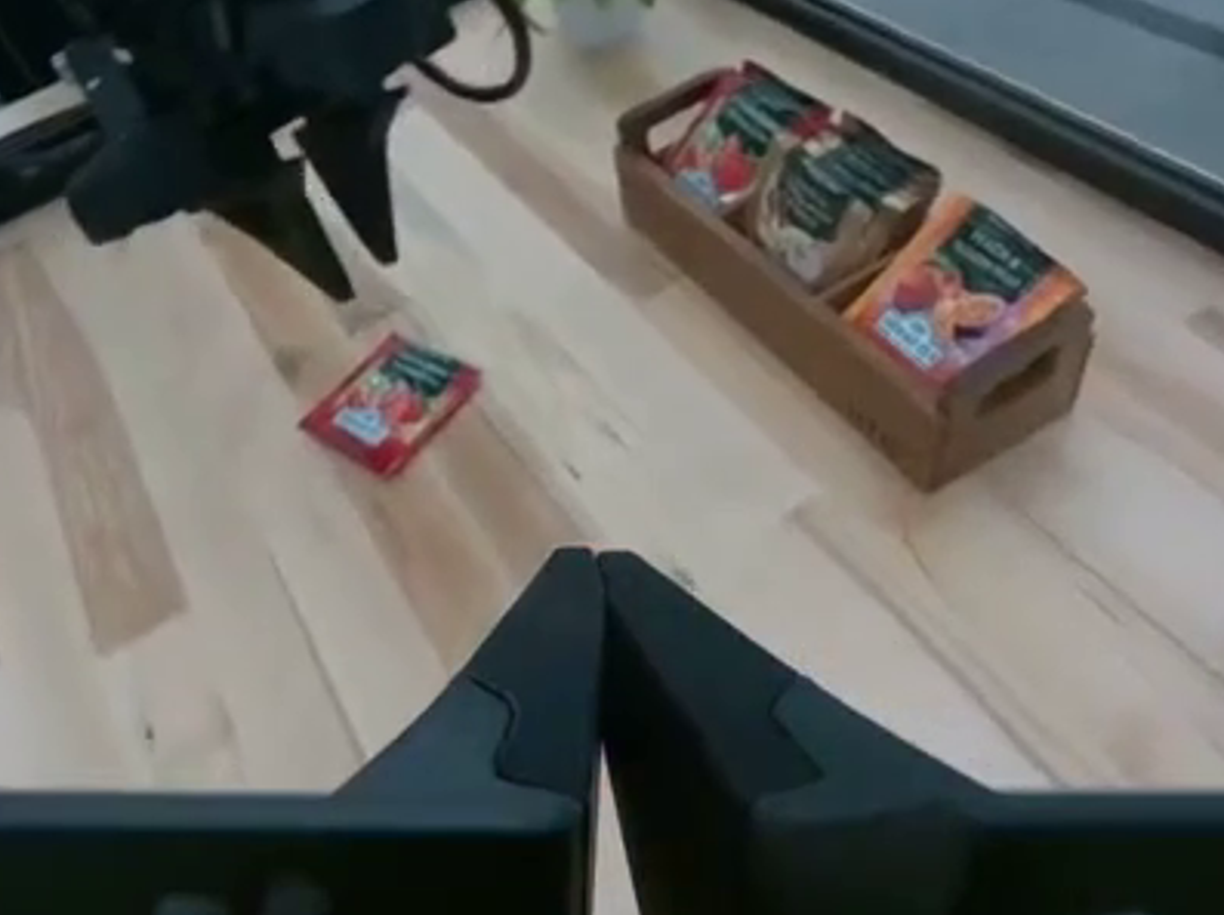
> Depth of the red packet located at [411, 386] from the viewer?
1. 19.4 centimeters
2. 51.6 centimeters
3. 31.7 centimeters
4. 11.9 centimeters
2
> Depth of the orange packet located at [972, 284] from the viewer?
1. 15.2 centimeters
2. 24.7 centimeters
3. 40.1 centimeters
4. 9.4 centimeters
3
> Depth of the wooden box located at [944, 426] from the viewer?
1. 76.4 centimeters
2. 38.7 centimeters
2
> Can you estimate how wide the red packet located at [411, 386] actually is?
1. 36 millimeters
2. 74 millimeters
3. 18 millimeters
2
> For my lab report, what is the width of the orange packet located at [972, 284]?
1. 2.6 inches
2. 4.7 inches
1
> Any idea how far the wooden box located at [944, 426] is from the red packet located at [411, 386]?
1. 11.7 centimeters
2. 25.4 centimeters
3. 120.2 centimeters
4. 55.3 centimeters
2
